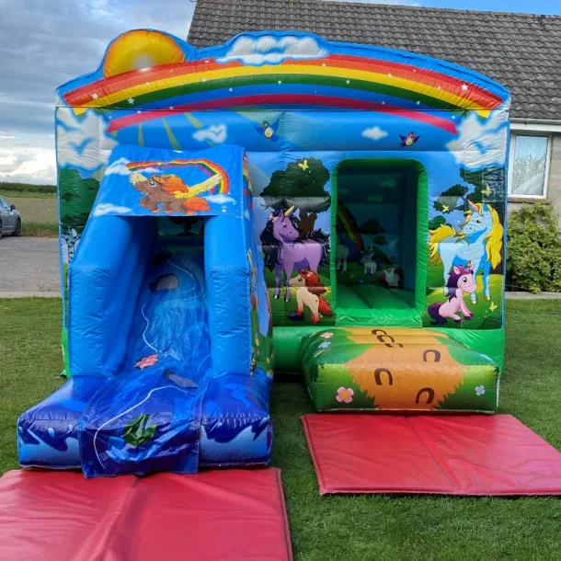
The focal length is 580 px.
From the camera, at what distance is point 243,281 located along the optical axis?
3381 mm

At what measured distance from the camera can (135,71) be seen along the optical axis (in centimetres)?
439

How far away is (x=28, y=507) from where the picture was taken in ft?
8.45

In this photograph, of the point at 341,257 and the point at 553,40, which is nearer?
the point at 341,257

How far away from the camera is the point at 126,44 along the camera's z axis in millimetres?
4332

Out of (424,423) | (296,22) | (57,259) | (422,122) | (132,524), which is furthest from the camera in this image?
(57,259)

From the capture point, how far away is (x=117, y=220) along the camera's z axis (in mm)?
3688

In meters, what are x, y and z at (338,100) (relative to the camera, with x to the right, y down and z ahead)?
(0.45, -1.40, 4.49)

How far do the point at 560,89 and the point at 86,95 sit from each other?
8.43 m

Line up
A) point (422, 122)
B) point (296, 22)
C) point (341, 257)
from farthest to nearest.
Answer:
point (296, 22), point (341, 257), point (422, 122)

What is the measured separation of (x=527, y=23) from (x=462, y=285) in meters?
9.47

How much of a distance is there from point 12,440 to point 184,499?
1.31 metres

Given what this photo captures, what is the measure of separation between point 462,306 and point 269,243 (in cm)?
161

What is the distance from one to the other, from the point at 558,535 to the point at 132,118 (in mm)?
3856

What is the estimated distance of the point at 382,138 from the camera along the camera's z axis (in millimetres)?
4508

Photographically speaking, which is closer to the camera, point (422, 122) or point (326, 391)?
point (326, 391)

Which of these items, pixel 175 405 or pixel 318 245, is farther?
pixel 318 245

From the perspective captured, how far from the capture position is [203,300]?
13.3ft

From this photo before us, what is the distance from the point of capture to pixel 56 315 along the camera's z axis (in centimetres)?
698

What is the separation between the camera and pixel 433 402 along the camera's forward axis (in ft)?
12.2

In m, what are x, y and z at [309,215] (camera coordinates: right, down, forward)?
(0.23, -0.51, 4.53)

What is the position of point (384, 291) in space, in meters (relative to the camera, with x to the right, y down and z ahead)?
(1.00, 0.11, 5.50)

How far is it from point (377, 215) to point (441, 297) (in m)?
1.70
